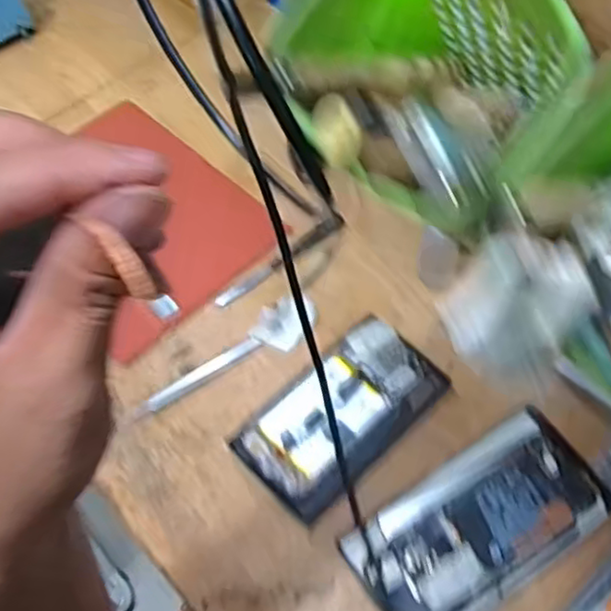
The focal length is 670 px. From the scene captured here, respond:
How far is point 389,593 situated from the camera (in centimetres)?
46.0

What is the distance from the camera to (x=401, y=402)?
1.774ft

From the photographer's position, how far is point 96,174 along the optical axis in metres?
0.17

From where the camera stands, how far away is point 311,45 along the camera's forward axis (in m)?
0.28

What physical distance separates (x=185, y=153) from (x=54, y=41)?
244 mm

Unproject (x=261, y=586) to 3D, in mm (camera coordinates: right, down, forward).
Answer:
(-31, 212, 482)

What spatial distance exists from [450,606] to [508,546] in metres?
0.06

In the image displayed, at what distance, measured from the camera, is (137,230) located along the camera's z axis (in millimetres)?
180

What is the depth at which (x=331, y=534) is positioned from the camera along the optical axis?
505 millimetres

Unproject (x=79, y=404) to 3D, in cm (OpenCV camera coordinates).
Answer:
(-6.0, 2.9, 18.9)

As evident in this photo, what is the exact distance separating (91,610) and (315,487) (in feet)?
0.79

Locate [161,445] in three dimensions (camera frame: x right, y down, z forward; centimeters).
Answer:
(-11.4, 11.8, 55.0)

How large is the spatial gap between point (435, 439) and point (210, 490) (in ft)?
0.61

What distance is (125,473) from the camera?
544 mm

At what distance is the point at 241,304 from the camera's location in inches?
24.91

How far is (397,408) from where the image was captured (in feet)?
1.77
